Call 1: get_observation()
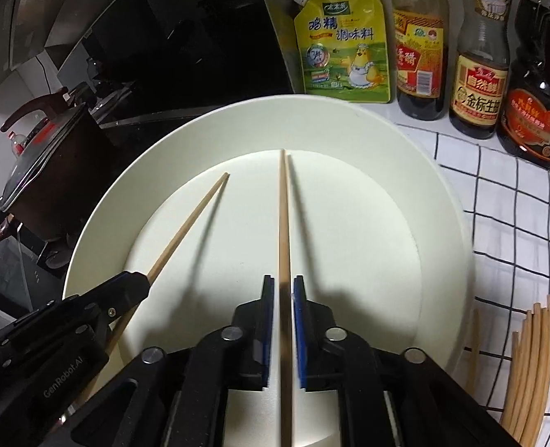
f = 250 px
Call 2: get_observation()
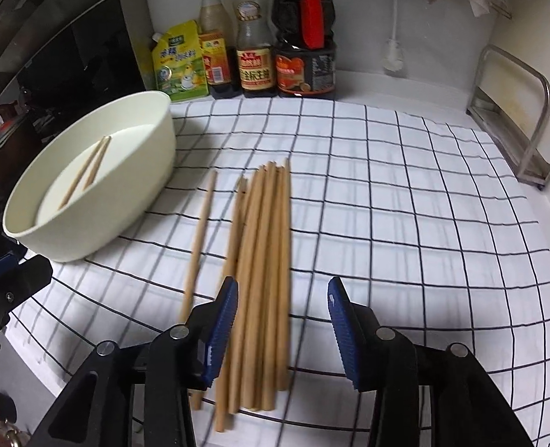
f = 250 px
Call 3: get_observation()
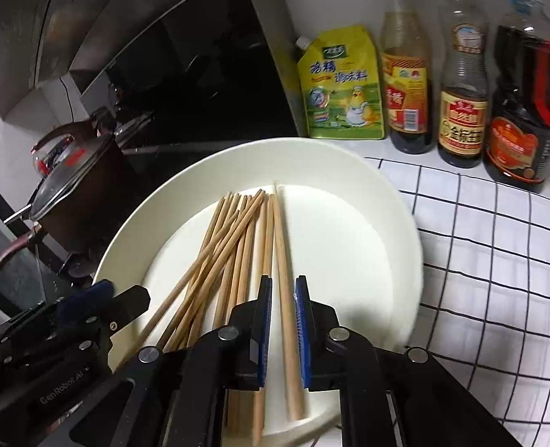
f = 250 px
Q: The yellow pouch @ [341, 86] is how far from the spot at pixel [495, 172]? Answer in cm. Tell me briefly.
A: That's roughly 25.0cm.
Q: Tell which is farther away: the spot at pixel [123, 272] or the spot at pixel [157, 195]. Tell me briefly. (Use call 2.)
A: Probably the spot at pixel [157, 195].
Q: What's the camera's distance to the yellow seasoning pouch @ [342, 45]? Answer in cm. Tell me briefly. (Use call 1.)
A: The yellow seasoning pouch @ [342, 45] sits about 26.9cm away.
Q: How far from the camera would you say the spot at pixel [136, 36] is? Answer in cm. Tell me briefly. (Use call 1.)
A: Roughly 31.8cm from the viewpoint.
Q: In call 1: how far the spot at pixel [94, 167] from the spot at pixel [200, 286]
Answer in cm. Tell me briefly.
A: About 21.5cm apart.
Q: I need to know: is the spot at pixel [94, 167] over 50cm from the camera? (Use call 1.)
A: No
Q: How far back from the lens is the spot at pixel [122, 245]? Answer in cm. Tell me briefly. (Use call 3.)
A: Somewhere near 25.1cm.
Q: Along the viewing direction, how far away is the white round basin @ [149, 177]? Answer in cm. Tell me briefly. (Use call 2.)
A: Roughly 23.9cm from the viewpoint.
